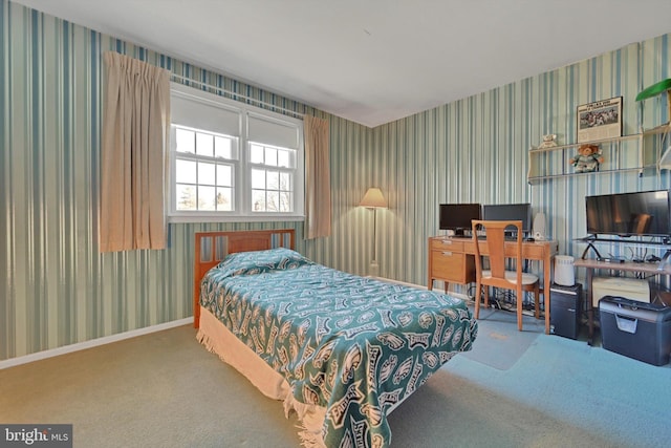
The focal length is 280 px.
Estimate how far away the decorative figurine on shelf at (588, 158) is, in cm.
278.3
